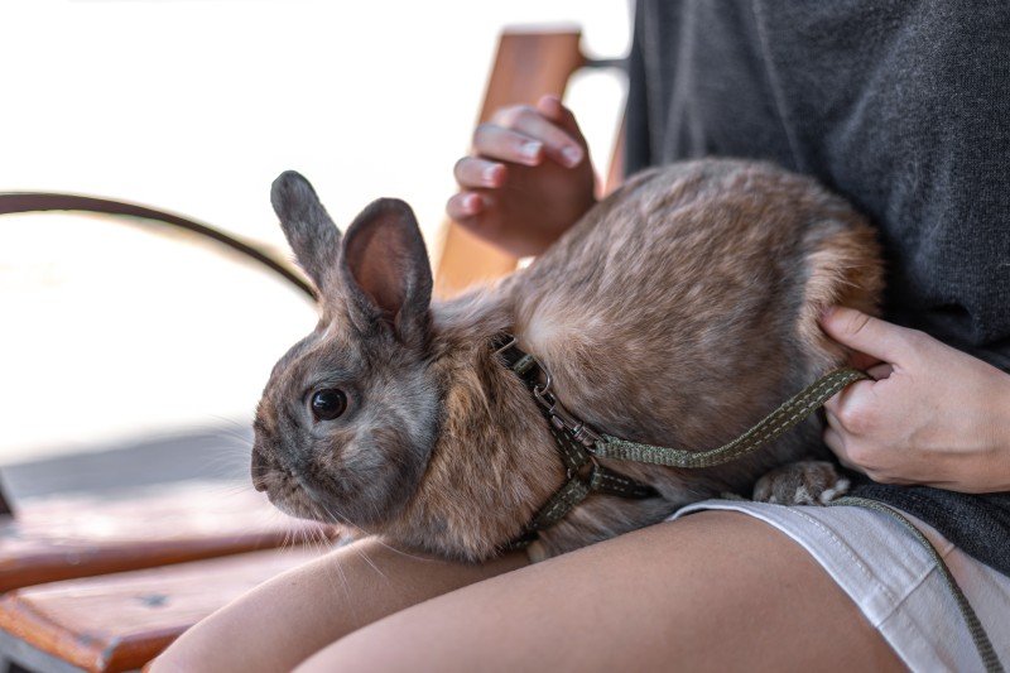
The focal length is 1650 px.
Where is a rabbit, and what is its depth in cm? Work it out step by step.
Pixel: (605, 336)
Opposite edges: (256, 432), (878, 280)
Size in pixels = √((878 - 256)² + (432 - 280)²) = 640 px
Real size ≈ 34.0 cm
Depth = focal length × real size / size in pixels = 1650 × 34.0 / 640 = 87.7 cm
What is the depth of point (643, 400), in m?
0.868
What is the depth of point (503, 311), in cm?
91.5
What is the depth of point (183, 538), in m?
1.012
